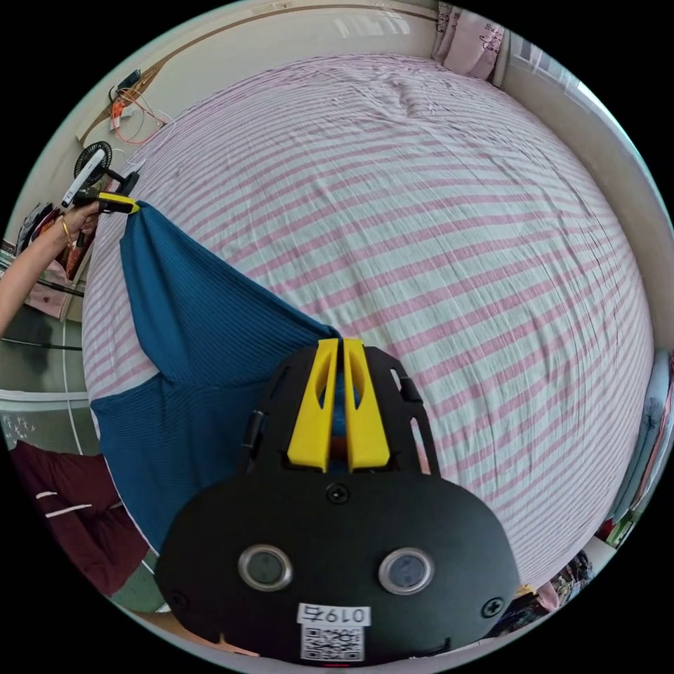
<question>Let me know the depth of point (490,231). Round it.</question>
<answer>approx. 18 centimeters</answer>
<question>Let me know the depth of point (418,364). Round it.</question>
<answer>approx. 18 centimeters</answer>
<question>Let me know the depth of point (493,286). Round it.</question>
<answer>approx. 18 centimeters</answer>
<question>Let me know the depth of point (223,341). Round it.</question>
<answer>approx. 20 centimeters</answer>
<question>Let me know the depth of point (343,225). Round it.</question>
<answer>approx. 21 centimeters</answer>
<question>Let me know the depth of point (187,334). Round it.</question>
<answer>approx. 21 centimeters</answer>
